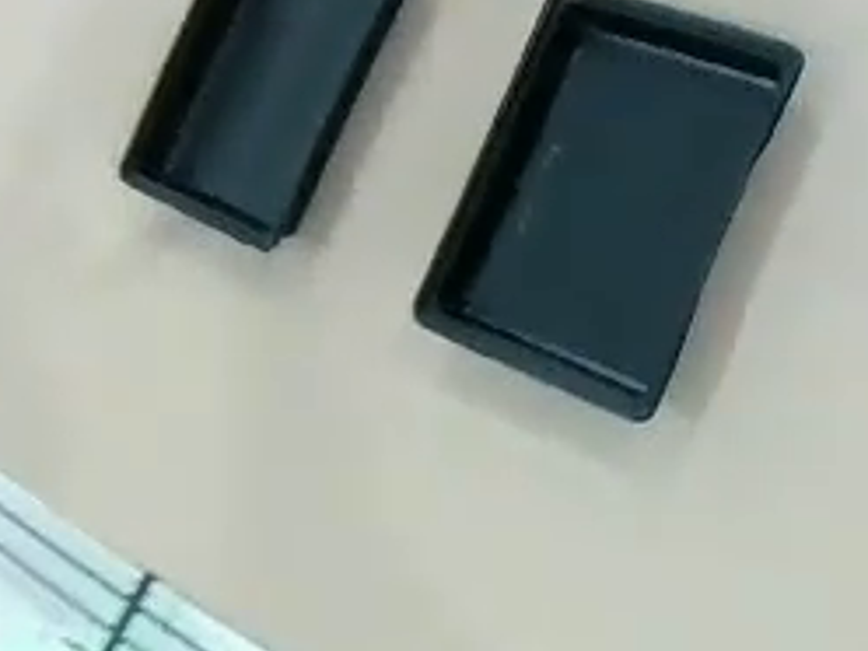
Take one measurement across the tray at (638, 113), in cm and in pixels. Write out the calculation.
Real size ≈ 12.6 cm
Edge pixels: (489, 137), (721, 236)
Apparent size = √((721 − 489)² + (236 − 137)²) = 252 px
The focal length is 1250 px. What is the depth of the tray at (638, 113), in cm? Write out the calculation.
Distance = focal length × real size ÷ apparent size = 1250 × 12.6 ÷ 252 = 62.5 cm
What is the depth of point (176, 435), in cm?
72.0
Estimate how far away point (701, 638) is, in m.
0.576
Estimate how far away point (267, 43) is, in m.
0.713
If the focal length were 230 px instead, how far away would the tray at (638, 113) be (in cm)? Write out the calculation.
Distance = focal length × real size ÷ apparent size = 230 × 12.6 ÷ 252 = 11.5 cm
